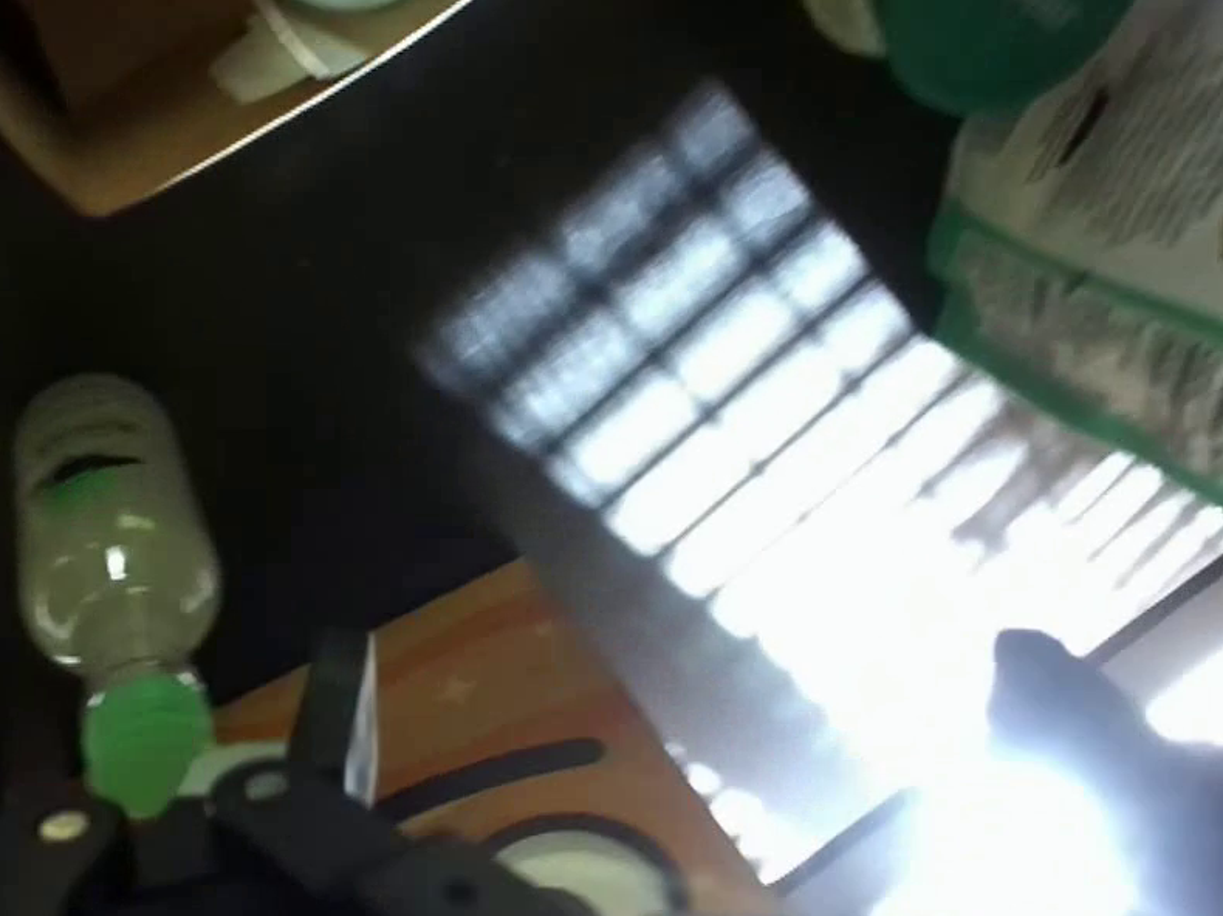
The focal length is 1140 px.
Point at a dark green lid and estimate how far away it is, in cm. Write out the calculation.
Location: (1000, 30)
Opposite edges: (884, 43), (1103, 43)
Span in pixels = 1103 - 884 = 219 px
Physical span ~ 6.6 cm
Distance from the camera = focal length * physical span / span in pixels = 1140 * 6.6 / 219 = 34.4 cm
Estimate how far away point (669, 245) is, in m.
0.403
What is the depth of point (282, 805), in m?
0.111
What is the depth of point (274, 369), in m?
0.373
